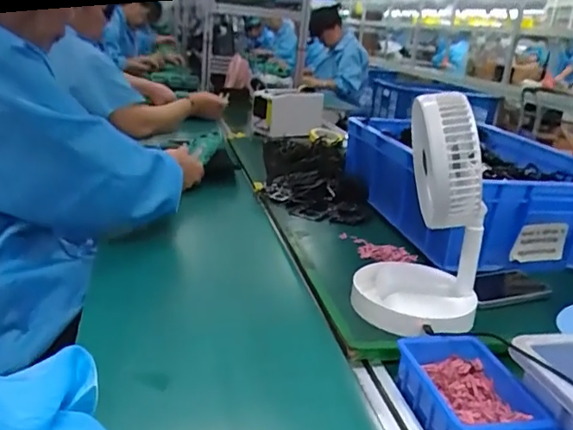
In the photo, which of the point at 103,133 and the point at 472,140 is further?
the point at 103,133

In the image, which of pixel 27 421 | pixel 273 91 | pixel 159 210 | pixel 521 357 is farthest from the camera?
pixel 273 91

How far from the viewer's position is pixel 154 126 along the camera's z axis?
1399mm

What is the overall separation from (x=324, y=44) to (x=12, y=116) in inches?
58.34

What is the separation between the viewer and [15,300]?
2.561ft

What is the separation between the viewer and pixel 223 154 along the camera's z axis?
134.6 cm

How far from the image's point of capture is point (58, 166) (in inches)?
28.79

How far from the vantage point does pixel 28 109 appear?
2.161ft

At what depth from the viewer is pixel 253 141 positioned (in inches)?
67.12

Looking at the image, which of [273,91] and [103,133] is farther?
[273,91]

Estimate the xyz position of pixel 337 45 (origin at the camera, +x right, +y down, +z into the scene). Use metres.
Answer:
(0.195, -0.645, 2.087)

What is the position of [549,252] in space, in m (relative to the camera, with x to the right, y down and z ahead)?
(0.401, 0.057, 0.837)

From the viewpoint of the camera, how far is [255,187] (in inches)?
45.03

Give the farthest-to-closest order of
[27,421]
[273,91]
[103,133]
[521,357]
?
[273,91]
[103,133]
[521,357]
[27,421]

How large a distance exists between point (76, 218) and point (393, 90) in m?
2.095

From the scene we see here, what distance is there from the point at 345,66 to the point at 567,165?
1.559 metres

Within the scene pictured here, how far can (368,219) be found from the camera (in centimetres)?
101.1

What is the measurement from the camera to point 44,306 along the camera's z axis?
81.4 cm

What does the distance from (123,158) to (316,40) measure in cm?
128.2

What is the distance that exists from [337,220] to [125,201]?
1.261ft

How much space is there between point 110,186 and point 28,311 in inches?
8.44

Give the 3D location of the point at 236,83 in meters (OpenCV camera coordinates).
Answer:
(-0.172, -0.449, 1.873)

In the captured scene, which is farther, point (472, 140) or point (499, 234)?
point (499, 234)
